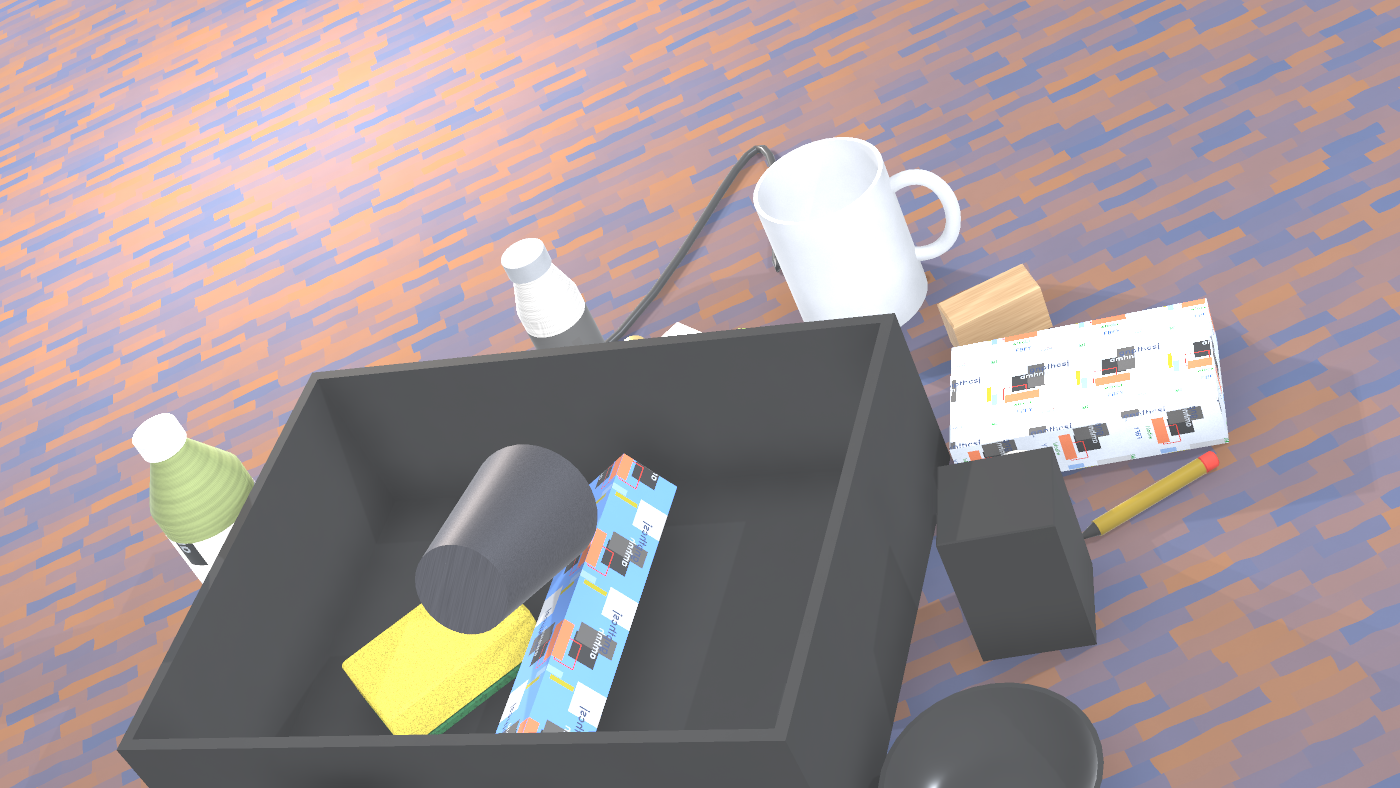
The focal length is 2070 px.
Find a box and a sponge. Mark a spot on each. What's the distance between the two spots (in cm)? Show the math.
Box: pixel (1092, 389), depth ≈ 120.9 cm
Sponge: pixel (436, 670), depth ≈ 122.6 cm
Gap across the image ≈ 41.9 cm
Depth gap = 122.6 - 120.9 = 1.7 cm
Distance = √(gap across the image² + depth gap²) = √(41.9² + 1.7²) = 41.9 cm
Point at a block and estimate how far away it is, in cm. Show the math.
Location: (996, 309)
Edge pixels: (946, 328), (1041, 293)
Size in the image = √((1041 - 946)² + (328 - 293)²) = 101 px
Real size ≈ 6.3 cm
Distance = focal length × real size / size in the image = 2070 × 6.3 / 101 = 129.1 cm
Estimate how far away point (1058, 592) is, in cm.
109.1
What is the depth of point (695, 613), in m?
1.236
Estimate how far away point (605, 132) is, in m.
1.669
